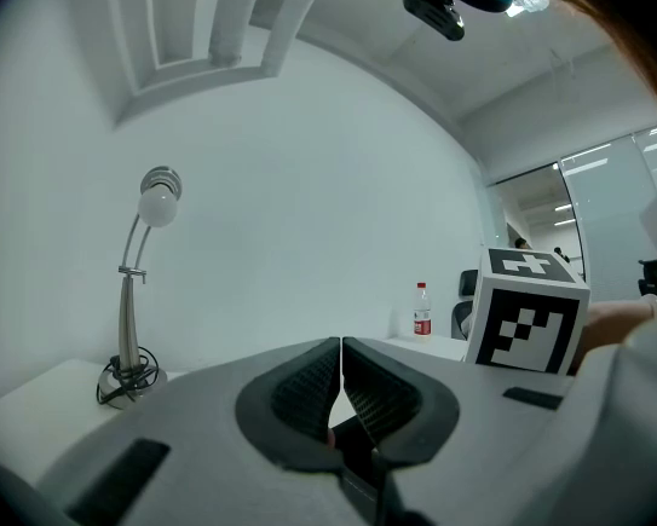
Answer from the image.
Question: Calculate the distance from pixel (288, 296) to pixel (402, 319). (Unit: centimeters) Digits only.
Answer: 50.6

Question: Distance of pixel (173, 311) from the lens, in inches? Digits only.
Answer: 15.9

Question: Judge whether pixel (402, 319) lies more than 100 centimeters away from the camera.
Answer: nope

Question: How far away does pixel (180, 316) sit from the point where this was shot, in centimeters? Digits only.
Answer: 41.1

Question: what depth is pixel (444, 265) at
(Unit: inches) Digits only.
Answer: 37.5

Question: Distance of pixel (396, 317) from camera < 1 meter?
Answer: yep

